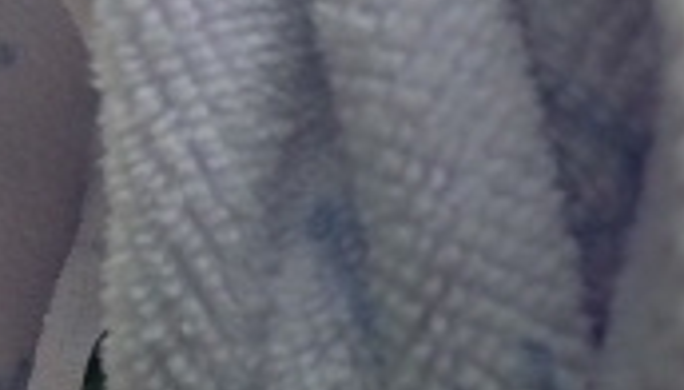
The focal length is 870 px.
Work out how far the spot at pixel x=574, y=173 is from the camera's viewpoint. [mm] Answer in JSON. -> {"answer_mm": 63}
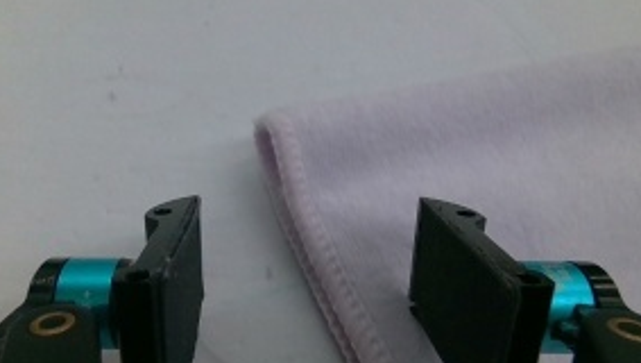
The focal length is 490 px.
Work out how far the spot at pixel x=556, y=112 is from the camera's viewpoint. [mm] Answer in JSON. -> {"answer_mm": 178}
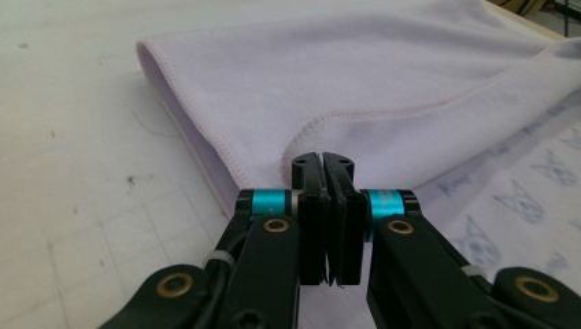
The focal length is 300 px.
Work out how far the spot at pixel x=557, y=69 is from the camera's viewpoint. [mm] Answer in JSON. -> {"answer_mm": 274}
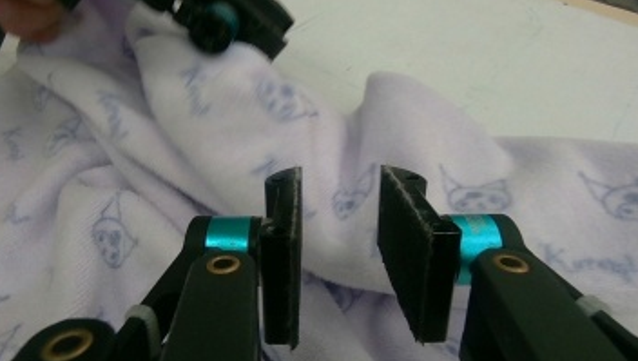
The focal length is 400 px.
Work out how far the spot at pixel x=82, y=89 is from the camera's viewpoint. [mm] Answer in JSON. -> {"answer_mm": 184}
